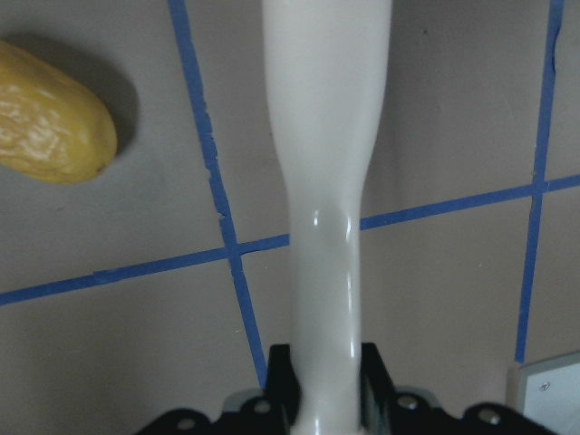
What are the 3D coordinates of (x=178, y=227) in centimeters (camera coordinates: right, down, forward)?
(-8.3, 0.9, 29.9)

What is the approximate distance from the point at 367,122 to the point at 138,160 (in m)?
0.186

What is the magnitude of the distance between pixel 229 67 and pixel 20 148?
0.411ft

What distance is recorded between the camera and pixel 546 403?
1.415 ft

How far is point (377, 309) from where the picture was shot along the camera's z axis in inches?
13.91

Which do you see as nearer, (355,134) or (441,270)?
(355,134)

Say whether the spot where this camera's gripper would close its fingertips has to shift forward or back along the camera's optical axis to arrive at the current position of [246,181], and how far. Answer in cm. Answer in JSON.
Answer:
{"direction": "forward", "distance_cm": 13.3}

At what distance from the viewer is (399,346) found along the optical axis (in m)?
0.373

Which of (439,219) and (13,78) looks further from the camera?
(439,219)

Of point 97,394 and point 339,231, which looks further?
point 97,394

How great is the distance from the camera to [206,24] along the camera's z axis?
24.9 centimetres

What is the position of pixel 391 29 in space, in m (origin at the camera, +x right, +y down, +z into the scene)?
(0.061, -0.118, 0.266)

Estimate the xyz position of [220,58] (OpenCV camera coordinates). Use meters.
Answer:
(-0.046, -0.096, 0.258)

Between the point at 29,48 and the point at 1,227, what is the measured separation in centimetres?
11.9

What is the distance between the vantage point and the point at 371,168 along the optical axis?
0.991 feet

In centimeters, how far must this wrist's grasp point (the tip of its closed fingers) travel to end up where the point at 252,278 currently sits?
17.0

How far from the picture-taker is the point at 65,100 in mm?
220

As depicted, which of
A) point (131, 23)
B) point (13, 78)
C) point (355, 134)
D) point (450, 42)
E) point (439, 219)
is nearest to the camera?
point (355, 134)

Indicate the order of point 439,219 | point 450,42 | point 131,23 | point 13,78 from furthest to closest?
point 439,219 > point 450,42 > point 131,23 > point 13,78

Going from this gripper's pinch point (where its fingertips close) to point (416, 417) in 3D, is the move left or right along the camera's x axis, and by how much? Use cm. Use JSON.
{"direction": "right", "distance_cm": 2.0}

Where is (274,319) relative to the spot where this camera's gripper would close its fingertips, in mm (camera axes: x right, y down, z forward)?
(-28, 26, 183)

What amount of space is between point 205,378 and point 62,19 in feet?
0.928

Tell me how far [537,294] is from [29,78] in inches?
16.23

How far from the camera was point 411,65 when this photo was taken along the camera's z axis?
277mm

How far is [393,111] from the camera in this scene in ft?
0.944

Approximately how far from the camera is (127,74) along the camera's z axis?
0.835 feet

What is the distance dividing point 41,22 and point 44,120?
0.215 ft
